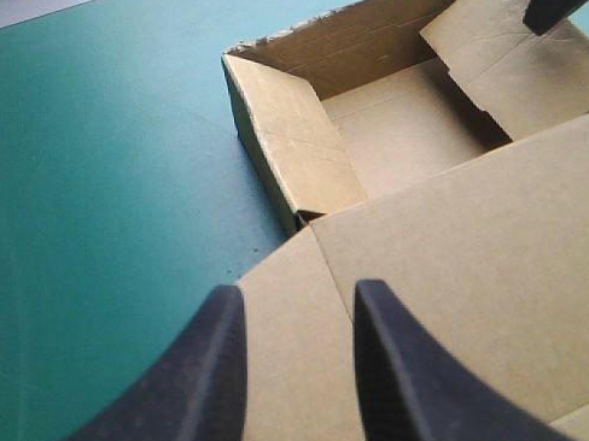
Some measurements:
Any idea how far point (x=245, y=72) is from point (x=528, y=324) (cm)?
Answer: 27.2 cm.
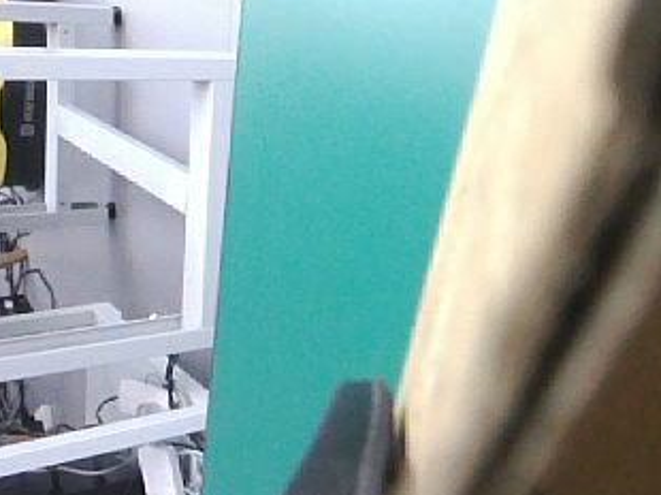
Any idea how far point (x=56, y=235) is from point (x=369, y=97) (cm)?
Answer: 281.8 cm.
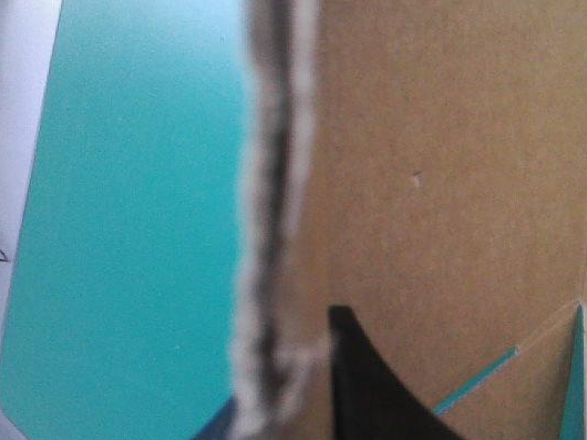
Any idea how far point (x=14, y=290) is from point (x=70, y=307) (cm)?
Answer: 8.8 cm.
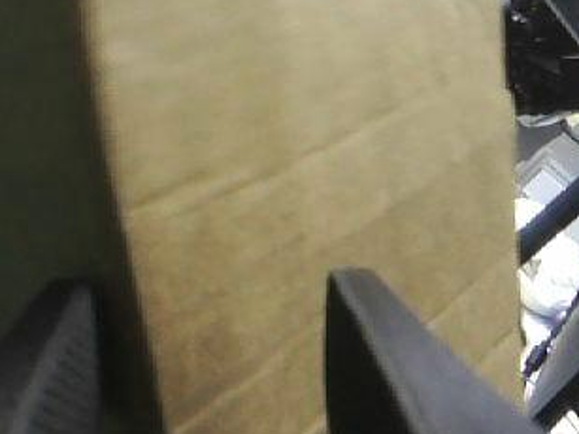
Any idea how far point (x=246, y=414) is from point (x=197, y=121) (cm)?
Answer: 4.3 cm.
